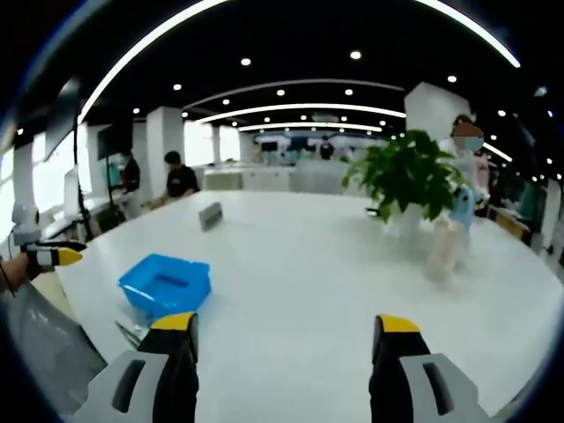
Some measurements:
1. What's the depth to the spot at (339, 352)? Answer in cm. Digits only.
20.2
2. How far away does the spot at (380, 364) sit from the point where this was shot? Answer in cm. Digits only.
8.2
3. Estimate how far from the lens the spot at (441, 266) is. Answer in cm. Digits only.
29.9
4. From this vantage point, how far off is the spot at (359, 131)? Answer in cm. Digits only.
431.1
